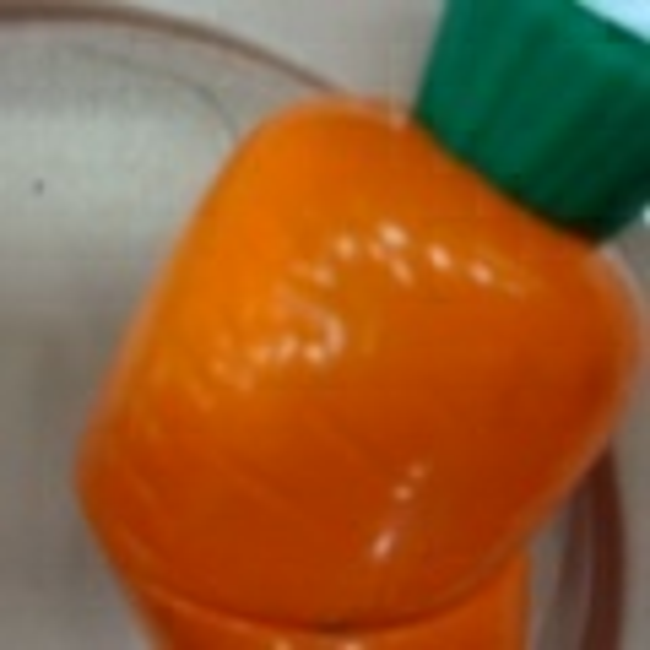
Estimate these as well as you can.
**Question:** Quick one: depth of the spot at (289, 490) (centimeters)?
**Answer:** It's 5 cm away.

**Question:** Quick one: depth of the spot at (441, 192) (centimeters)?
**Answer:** It's 5 cm away.

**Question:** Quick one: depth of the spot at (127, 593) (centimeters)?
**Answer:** It's 6 cm away.

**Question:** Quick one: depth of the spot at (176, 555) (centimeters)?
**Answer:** It's 6 cm away.

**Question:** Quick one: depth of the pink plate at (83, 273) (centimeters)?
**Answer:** It's 8 cm away.

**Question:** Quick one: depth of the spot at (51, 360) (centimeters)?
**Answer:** It's 8 cm away.

